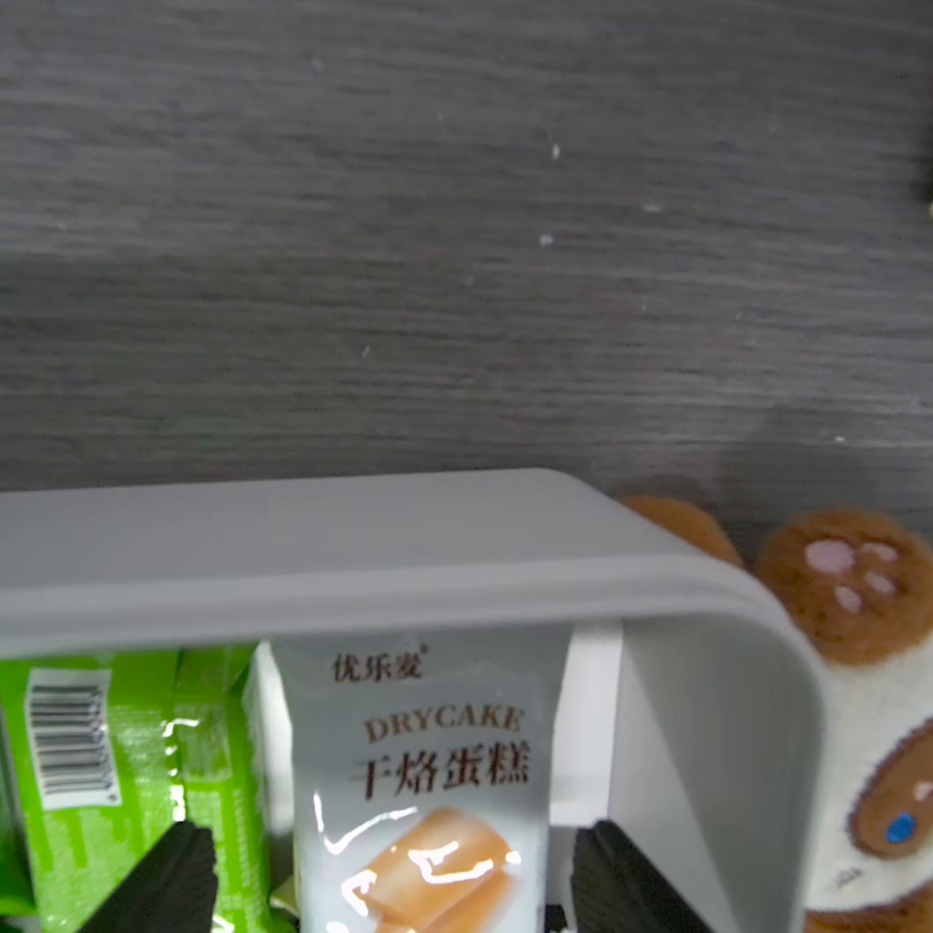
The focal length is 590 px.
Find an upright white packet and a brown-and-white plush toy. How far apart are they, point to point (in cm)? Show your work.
Upright white packet: pixel (422, 802), depth ≈ 10.0 cm
Brown-and-white plush toy: pixel (909, 757), depth ≈ 10.5 cm
Difference in the image plane ≈ 8.8 cm
Depth difference = 10.5 − 10.0 = 0.5 cm
Total distance = √(difference in the image plane² + depth difference²) = √(8.8² + 0.5²) = 8.8 cm
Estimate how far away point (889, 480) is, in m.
0.13
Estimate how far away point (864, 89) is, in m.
0.11
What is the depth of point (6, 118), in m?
0.10
